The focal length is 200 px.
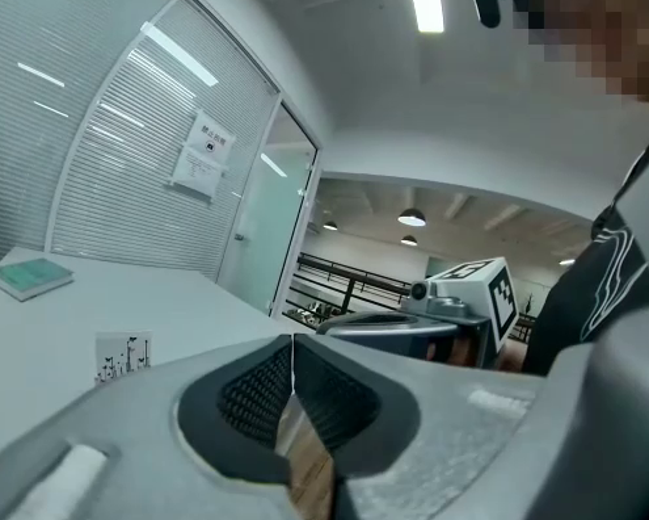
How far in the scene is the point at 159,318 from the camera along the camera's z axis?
49.1 centimetres

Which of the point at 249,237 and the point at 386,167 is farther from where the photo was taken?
the point at 386,167

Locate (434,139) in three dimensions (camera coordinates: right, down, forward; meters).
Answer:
(1.309, -1.330, 1.920)

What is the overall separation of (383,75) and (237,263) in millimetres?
2918

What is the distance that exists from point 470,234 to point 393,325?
6.624 m

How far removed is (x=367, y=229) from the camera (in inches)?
217.93

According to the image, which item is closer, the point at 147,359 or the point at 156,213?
the point at 147,359

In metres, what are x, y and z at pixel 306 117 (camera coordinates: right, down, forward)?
(-0.161, -1.522, 1.798)

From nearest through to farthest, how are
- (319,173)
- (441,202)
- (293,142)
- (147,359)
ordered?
(147,359)
(293,142)
(319,173)
(441,202)

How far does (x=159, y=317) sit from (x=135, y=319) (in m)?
0.082

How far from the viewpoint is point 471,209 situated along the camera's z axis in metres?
4.909

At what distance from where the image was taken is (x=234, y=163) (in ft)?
4.026

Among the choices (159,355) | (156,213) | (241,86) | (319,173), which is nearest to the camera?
(159,355)

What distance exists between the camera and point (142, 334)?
0.770ft

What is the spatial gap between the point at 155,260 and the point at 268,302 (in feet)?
4.722

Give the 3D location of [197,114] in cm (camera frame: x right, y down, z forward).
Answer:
(-74.7, -86.8, 84.9)

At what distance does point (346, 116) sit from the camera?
2.366m

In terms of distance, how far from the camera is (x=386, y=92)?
2.204 metres

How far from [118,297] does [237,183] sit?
1.118m

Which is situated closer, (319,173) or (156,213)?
(156,213)

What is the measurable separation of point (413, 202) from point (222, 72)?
541.3 centimetres

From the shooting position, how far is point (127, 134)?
56.3cm

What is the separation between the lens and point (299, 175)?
6.899 ft
